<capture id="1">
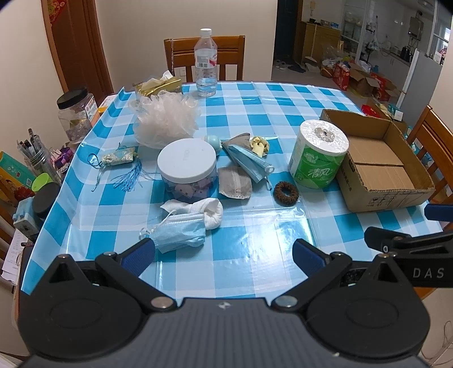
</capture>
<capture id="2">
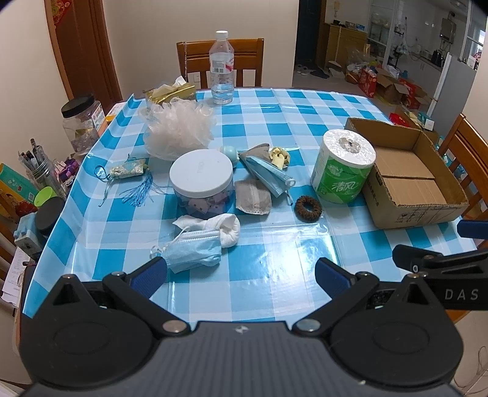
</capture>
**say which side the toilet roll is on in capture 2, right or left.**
right

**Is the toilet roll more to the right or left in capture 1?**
right

